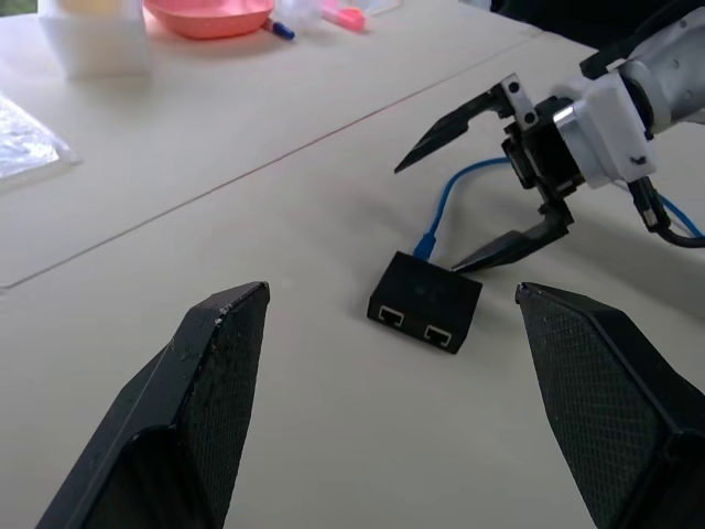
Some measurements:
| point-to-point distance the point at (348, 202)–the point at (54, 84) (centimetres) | 30 |
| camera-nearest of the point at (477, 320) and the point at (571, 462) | point at (571, 462) |
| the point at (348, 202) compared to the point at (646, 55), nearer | point at (646, 55) |
